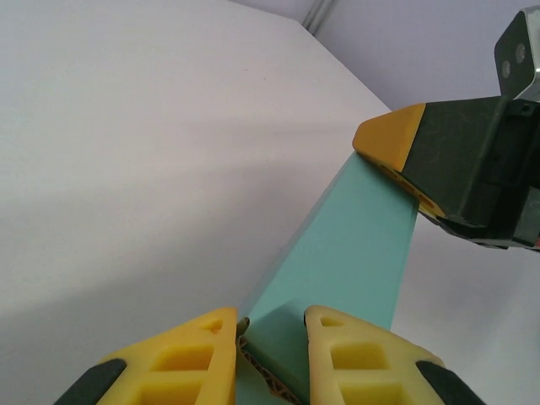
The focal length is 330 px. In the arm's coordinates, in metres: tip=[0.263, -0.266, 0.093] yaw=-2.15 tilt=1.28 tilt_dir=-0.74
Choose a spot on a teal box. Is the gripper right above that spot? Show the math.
Teal box: at (354, 245)
Where the gripper would land: (274, 325)
Offset right in the picture ≈ 0.029 m
Offset up in the picture ≈ 0.032 m
Picture right, in the arm's axes = (cos(yaw), sin(yaw)) = (cos(-2.15), sin(-2.15)) = (-0.547, -0.837)
Picture up, in the arm's axes = (-sin(yaw), cos(yaw)) = (0.837, -0.547)
Move = offset right × picture right + offset up × picture up = 0.029 × (-0.547, -0.837) + 0.032 × (0.837, -0.547) = (0.011, -0.042) m
Target = tip + move = (0.263, -0.266) + (0.011, -0.042) = (0.274, -0.308) m
Distance to move = √(0.011² + (-0.042)²) = 0.043 m
Lined up (within 0.02 m)? 0.043 ≥ 0.02, so no
